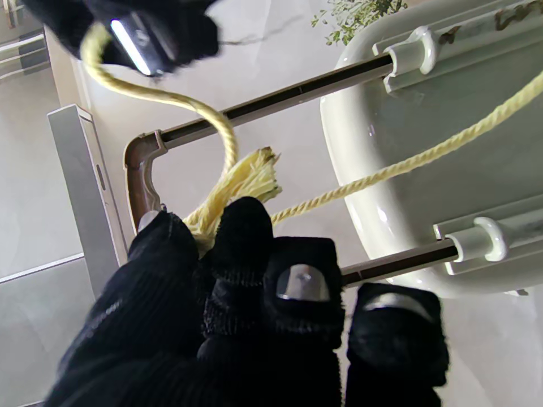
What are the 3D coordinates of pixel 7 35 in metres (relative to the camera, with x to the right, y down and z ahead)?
(-0.349, -0.223, 0.373)

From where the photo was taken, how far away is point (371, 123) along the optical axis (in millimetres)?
181

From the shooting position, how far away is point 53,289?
0.36 meters

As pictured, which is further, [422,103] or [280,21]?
[280,21]

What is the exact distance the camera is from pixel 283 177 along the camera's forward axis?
0.40 metres

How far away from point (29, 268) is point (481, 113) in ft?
1.57

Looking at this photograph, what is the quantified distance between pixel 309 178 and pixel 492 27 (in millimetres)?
241

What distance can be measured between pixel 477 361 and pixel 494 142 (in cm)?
33.5

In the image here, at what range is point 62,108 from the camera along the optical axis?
14.29 inches

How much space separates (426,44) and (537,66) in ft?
0.19

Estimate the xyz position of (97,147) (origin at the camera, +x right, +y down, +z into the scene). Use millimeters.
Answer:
(-220, -70, 368)

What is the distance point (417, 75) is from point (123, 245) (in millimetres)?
338

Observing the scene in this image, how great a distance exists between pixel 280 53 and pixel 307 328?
411 mm

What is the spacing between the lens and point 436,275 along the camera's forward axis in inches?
7.21

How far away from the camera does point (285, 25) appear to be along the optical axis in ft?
1.42

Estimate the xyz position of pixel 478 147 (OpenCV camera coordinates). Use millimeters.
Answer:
(104, -28, 174)

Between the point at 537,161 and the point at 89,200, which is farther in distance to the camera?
the point at 89,200

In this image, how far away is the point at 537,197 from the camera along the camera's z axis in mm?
170

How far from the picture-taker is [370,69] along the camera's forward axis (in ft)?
0.55

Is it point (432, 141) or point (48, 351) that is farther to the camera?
point (48, 351)

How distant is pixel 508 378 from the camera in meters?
0.39
